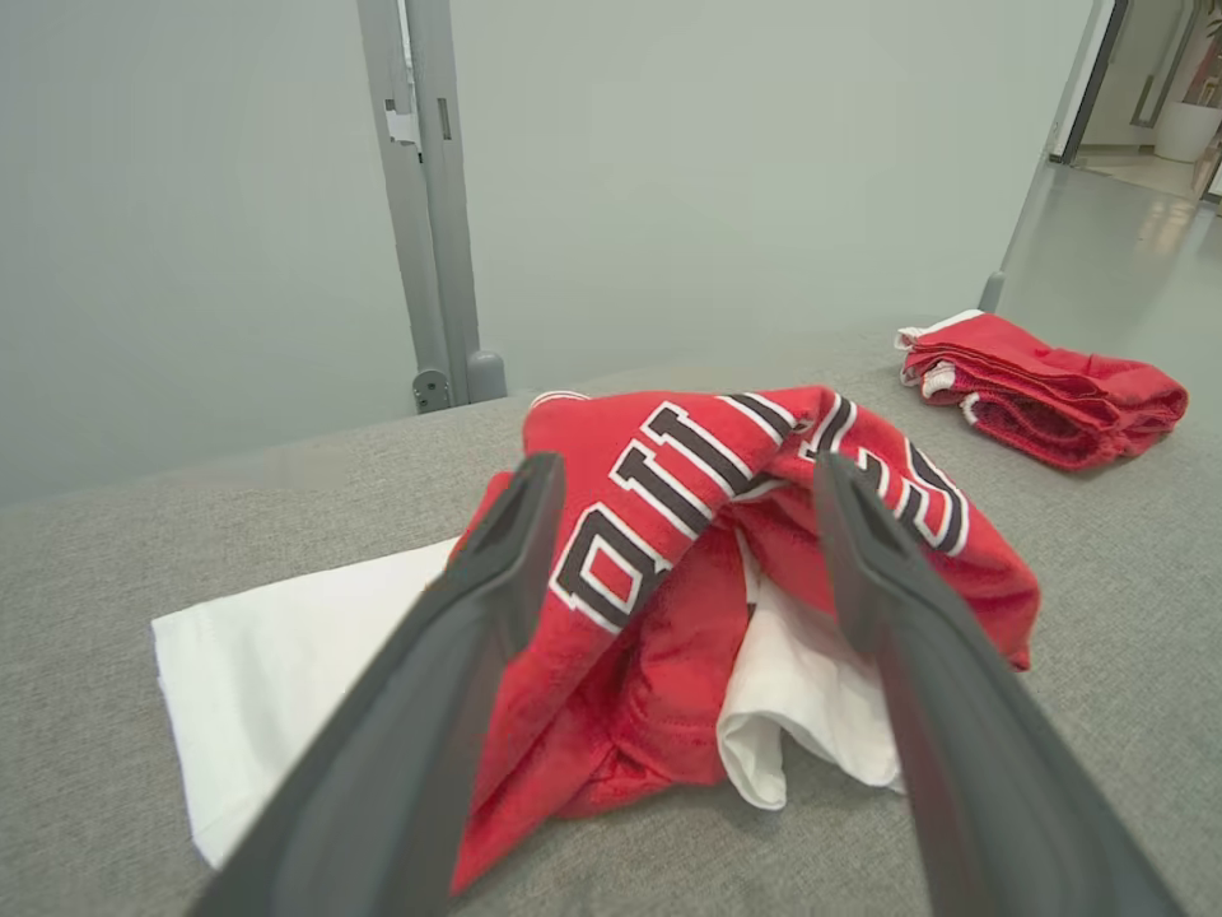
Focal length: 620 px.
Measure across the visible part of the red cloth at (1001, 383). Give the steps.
Real size ≈ 17.2 cm
Edge pixels: (908, 354), (1162, 434)
Apparent size = √((1162 − 908)² + (434 − 354)²) = 266 px
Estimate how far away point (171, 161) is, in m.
0.475
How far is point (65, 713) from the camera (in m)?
0.194
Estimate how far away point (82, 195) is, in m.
0.456
